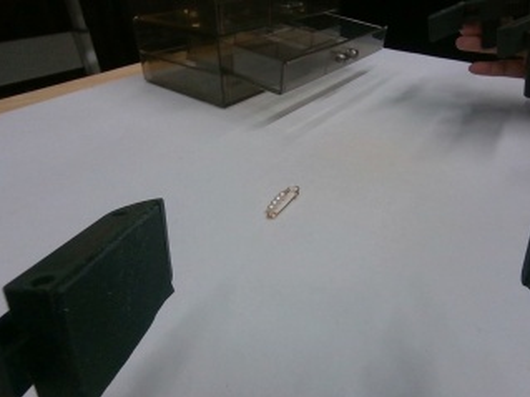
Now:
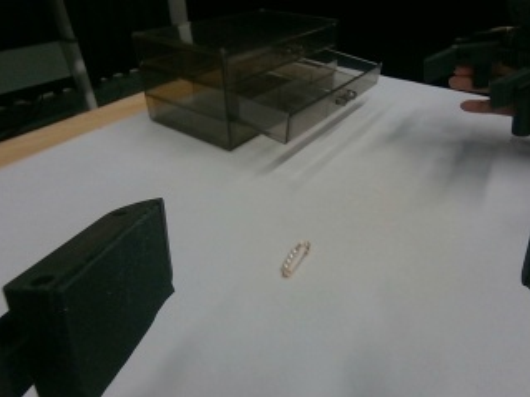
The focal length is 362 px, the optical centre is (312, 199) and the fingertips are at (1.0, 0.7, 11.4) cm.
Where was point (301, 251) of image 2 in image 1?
[289, 195]
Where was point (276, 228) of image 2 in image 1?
[265, 174]
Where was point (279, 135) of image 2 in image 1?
[273, 83]
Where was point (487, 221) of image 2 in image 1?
[496, 175]
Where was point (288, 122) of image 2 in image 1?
[282, 69]
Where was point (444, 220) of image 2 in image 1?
[448, 172]
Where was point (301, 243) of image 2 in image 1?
[290, 188]
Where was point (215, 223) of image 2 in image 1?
[200, 169]
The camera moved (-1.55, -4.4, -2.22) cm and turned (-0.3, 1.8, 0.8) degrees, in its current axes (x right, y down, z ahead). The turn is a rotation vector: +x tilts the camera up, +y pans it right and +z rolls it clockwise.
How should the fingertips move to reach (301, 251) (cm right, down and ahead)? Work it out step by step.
Same point in image 1: (289, 195)
Lens distortion: small
Without the rotation = (289, 195) rotated by (0.3, -1.8, -0.8) degrees = (277, 193)
Disparity in y = 193 - 251 = -58 px
Pixels from centre = 193 - 199 = -6 px
Depth = (focal length * move down - pixels from centre * move ahead) / disparity = (362 * (-4.4) - (-6) * (-2.22)) / (-58) = (-1592.8 - 13.32) / (-58) = -1606.12 / (-58) = 27.7 cm
Right of the camera = (x - centre x) * depth / focal length = (301 - 312) * 27.7 / 362 = -0.8 cm
Down from the camera = (y - centre y) * depth / focal length = (251 - 199) * 27.7 / 362 = 4.0 cm
Offset = (right, down, depth) - fingertips = (-0.8, 4.0, 27.7) - (1.0, 0.7, 11.4) = (-1.8, 3.3, 16.3) cm
Is that point where the fingertips would close? no
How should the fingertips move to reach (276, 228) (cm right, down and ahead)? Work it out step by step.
Same point in image 1: (265, 174)
Lens distortion: small
Without the rotation = (265, 174) rotated by (0.3, -1.8, -0.8) degrees = (253, 173)
Disparity in y = 173 - 228 = -55 px
Pixels from centre = 173 - 199 = -26 px
Depth = (focal length * move down - pixels from centre * move ahead) / disparity = (362 * (-4.4) - (-26) * (-2.22)) / (-55) = (-1592.8 - 57.72) / (-55) = -1650.52 / (-55) = 30.0 cm
Right of the camera = (x - centre x) * depth / focal length = (276 - 312) * 30.0 / 362 = -3.0 cm
Down from the camera = (y - centre y) * depth / focal length = (228 - 199) * 30.0 / 362 = 2.4 cm
Offset = (right, down, depth) - fingertips = (-3.0, 2.4, 30.0) - (1.0, 0.7, 11.4) = (-4.0, 1.7, 18.6) cm
Is that point where the fingertips would close? no
